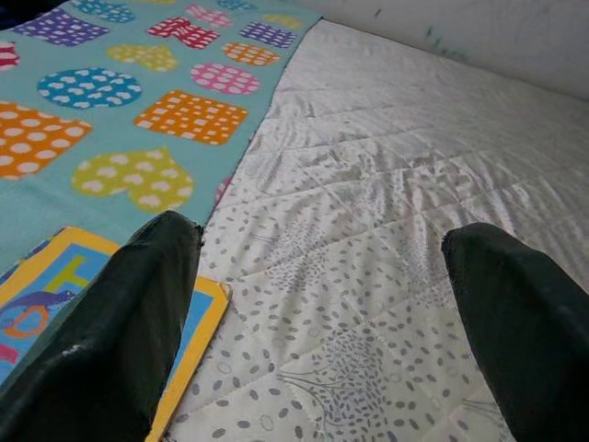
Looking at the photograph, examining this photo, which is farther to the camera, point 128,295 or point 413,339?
point 413,339

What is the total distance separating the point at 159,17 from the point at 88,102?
1.434 feet

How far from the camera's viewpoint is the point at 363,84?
34.22 inches

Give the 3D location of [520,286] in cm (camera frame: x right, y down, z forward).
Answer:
(4.2, 1.3, 7.0)

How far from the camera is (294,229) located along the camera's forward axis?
0.432m

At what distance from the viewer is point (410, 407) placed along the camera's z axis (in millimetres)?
298

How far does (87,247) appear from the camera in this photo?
12.99 inches

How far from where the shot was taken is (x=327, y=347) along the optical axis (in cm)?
32.2

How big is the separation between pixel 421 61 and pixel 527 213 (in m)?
0.750

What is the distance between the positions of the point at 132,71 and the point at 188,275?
65.8 centimetres

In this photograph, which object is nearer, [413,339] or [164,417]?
[164,417]

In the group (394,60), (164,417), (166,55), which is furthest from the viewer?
(394,60)

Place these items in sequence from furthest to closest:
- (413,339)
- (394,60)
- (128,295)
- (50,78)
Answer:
(394,60) > (50,78) > (413,339) > (128,295)

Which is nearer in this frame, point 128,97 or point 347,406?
point 347,406

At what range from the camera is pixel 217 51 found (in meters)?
0.802

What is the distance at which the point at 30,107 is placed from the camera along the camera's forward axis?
0.497 metres

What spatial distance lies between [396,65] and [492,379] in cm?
109.8

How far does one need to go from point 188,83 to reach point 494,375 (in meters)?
0.674

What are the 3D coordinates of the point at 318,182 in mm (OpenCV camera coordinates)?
(35, -45, 517)

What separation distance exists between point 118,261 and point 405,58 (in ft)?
4.047

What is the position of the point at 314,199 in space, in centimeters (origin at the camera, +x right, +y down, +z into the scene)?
(2.7, -2.1, 48.4)

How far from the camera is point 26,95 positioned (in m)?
0.515

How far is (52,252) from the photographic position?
318mm
